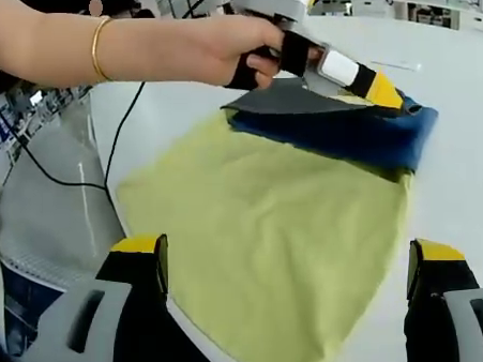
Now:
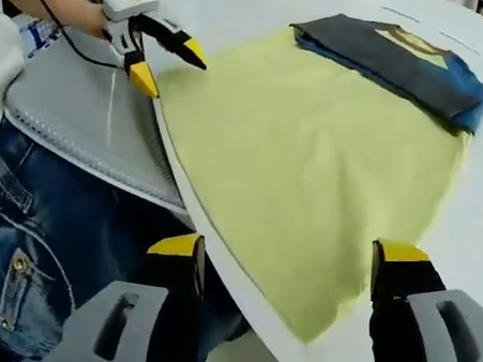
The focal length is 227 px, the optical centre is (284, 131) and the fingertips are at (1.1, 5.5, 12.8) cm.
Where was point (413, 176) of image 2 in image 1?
[357, 239]
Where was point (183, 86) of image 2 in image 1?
[138, 195]
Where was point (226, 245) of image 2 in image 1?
[206, 336]
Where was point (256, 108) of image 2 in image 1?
[203, 208]
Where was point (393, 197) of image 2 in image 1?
[339, 265]
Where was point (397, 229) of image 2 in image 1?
[349, 294]
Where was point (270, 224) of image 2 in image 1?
[236, 312]
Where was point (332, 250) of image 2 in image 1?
[293, 324]
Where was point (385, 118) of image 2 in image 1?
[322, 186]
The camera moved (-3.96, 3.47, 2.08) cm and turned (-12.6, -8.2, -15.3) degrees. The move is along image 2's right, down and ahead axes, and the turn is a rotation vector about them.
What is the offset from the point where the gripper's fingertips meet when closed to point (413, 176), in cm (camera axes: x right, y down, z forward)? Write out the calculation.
Match in image 1: (357, 239)
Lens distortion: too large to triangulate
Estimated depth ~ 16.3 cm
Right of the camera ~ 10.6 cm
Down from the camera ~ 3.7 cm
Offset = (right, down, depth) - fingertips = (10.6, 3.7, 16.3) - (1.1, 5.5, 12.8) = (9.5, -1.8, 3.5) cm
Between the fingers? no
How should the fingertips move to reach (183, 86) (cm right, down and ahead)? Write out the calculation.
Match in image 1: (138, 195)
Lens distortion: too large to triangulate
Estimated depth ~ 28.4 cm
Right of the camera ~ -13.8 cm
Down from the camera ~ -6.2 cm
Offset = (right, down, depth) - fingertips = (-13.8, -6.2, 28.4) - (1.1, 5.5, 12.8) = (-14.9, -11.7, 15.6) cm
Between the fingers? no
